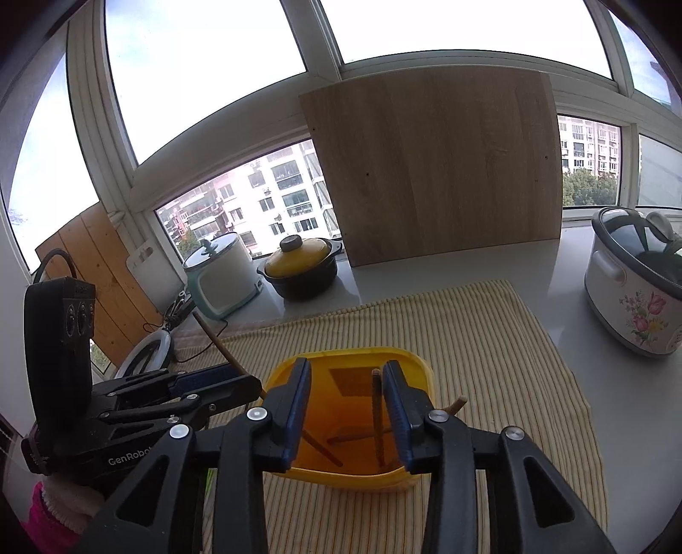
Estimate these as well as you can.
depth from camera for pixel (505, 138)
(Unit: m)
Maybe 0.380 m.
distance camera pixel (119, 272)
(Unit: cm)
I'd say 52.2 cm.
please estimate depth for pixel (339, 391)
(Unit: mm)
Looks like 256 mm.
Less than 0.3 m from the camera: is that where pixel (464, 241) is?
no
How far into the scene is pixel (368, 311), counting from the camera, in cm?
Estimated at 45.7 cm.
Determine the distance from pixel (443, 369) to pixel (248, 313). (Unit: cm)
About 42.8 cm.
